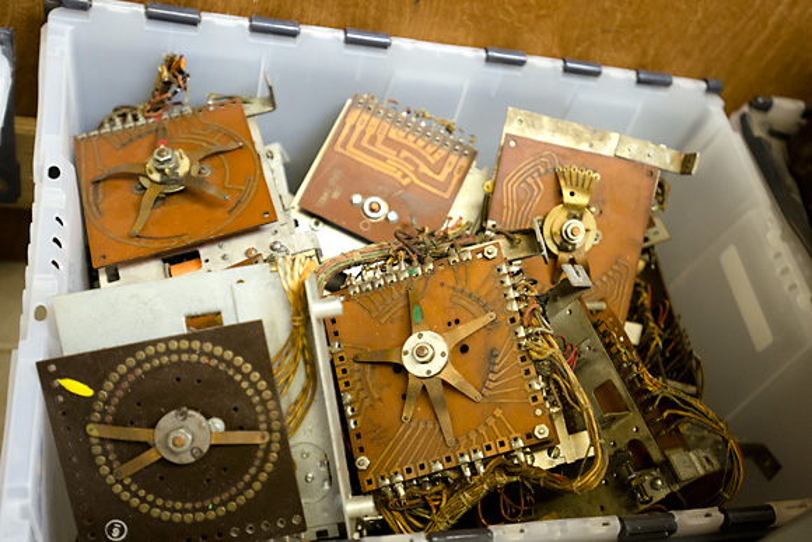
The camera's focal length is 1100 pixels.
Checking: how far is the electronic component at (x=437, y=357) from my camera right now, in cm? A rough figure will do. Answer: 69
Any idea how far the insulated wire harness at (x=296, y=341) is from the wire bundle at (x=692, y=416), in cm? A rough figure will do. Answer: 27
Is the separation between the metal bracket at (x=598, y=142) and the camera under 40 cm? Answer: No
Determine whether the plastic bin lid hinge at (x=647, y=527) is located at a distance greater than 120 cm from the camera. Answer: No
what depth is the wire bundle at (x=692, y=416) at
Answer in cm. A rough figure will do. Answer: 72
